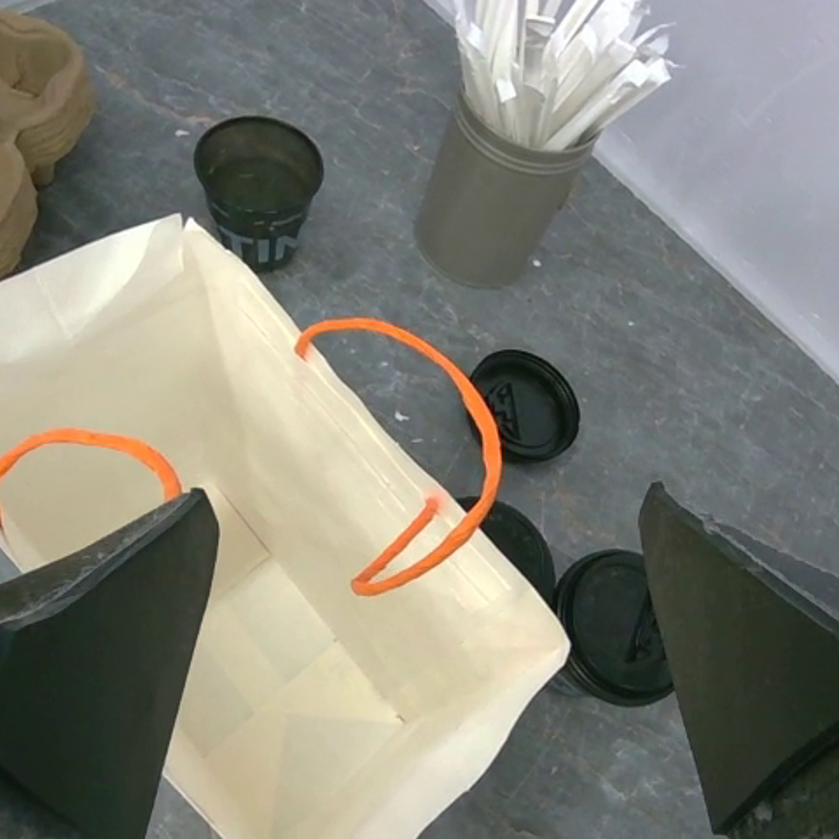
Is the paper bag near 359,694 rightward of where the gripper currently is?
No.

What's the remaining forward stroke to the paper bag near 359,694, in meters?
0.087m.

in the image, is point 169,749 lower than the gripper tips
Yes.

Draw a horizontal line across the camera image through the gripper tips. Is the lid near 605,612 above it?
No.

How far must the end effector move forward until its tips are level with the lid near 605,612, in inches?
4.2in.

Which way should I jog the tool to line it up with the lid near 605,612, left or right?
Right.

